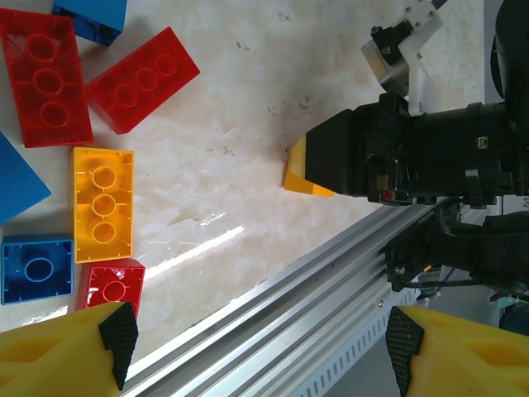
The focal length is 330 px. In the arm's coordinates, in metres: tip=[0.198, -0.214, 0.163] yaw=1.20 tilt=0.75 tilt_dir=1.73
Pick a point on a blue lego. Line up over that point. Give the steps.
Blue lego: pixel (37, 262)
Spot straight below the gripper: (126, 241)
Gap right in the image ≈ -0.045 m
Gap up in the image ≈ -0.007 m
Image right, in the arm's axes = (cos(yaw), sin(yaw)) = (cos(1.20), sin(1.20)) = (0.362, 0.932)
Image up, in the arm's axes = (-sin(yaw), cos(yaw)) = (-0.932, 0.362)
Move = gap right · image right + gap up · image up = -0.045 · (0.362, 0.932) + (-0.007) · (-0.932, 0.362) = (-0.010, -0.044) m
Target = tip + move = (0.198, -0.214) + (-0.010, -0.044) = (0.188, -0.258) m
Length of the move = √((-0.010)² + (-0.044)²) = 0.045 m
Lined up before the move (within 0.02 m)? 0.045 ≥ 0.02, so no
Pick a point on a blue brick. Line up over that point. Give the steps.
Blue brick: pixel (97, 18)
Spot straight below the gripper: (126, 241)
Gap right in the image ≈ -0.014 m
Gap up in the image ≈ 0.119 m
Image right, in the arm's axes = (cos(yaw), sin(yaw)) = (cos(1.20), sin(1.20)) = (0.362, 0.932)
Image up, in the arm's axes = (-sin(yaw), cos(yaw)) = (-0.932, 0.362)
Move = gap right · image right + gap up · image up = -0.014 · (0.362, 0.932) + 0.119 · (-0.932, 0.362) = (-0.116, 0.030) m
Target = tip + move = (0.198, -0.214) + (-0.116, 0.030) = (0.082, -0.184) m
Length of the move = √((-0.116)² + 0.030²) = 0.120 m
Lined up before the move (within 0.02 m)? 0.120 ≥ 0.02, so no
